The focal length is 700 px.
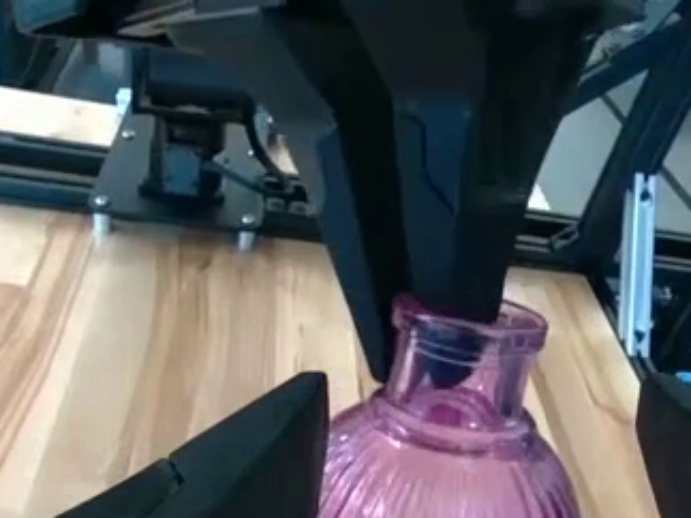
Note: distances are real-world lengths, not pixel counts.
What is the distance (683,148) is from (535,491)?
12.201 ft

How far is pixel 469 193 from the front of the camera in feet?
0.38

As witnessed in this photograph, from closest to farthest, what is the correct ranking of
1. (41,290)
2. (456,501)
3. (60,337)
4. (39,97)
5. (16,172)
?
(456,501), (60,337), (41,290), (16,172), (39,97)

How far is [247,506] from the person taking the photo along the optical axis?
71 mm

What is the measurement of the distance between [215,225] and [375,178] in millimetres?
433

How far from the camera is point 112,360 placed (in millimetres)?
449

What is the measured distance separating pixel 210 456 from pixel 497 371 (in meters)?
0.06

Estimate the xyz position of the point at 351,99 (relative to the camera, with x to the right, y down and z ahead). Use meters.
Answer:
(0.002, -0.030, 0.131)

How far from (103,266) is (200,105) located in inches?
5.33

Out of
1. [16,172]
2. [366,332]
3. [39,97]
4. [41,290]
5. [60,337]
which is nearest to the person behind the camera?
[366,332]

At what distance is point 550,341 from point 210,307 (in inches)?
10.37

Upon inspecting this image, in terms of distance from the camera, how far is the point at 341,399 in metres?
0.45

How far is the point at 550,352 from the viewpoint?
20.81 inches

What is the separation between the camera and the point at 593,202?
1.947ft

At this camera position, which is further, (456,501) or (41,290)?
(41,290)

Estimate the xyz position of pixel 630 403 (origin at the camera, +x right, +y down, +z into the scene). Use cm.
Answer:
(21.5, 10.9, 49.8)

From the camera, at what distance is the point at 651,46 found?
0.50 meters

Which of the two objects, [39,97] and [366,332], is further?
[39,97]

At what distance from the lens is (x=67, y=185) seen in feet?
1.86

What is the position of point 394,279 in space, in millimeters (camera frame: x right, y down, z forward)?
(10, 4, 136)

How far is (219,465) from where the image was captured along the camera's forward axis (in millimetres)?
74

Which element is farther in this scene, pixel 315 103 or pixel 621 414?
pixel 621 414

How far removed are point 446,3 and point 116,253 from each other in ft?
1.54
